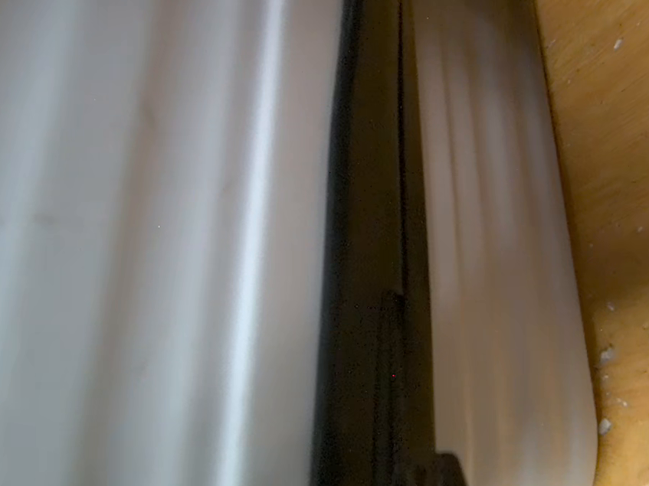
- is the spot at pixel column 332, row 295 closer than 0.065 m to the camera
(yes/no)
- No
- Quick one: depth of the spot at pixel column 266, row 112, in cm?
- 10 cm
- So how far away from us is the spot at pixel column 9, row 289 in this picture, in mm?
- 87 mm
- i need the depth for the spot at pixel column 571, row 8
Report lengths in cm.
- 22 cm
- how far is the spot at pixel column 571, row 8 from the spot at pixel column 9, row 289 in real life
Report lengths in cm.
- 24 cm
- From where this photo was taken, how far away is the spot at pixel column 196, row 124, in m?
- 0.10 m
